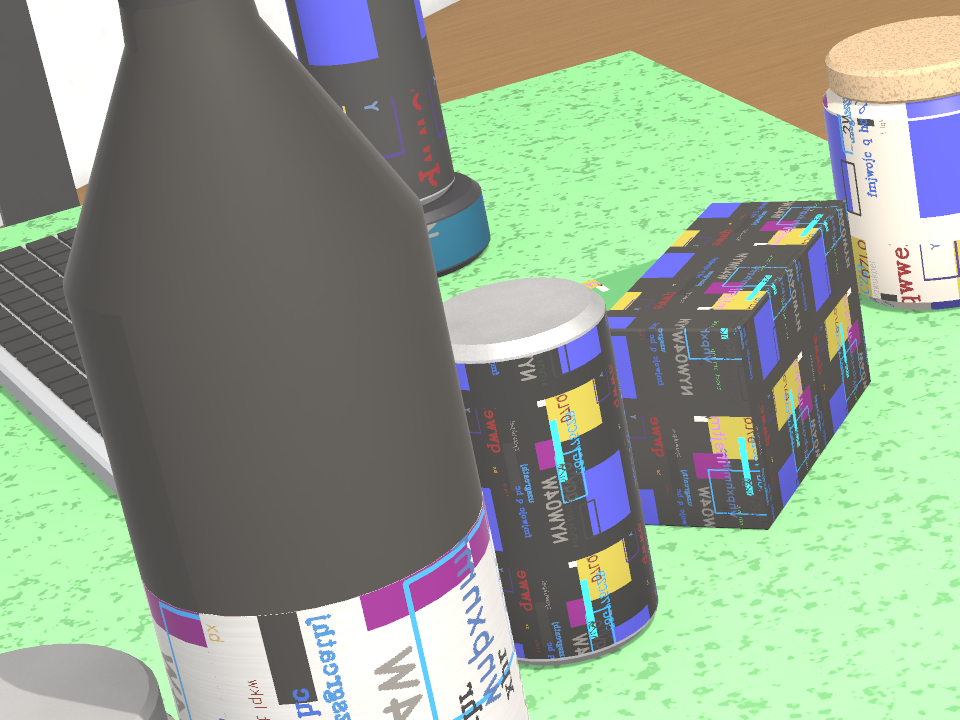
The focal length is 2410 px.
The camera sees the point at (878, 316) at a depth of 42.1in.
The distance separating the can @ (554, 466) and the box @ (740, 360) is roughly 4.1in.
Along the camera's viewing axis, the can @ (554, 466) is 31.6in out.
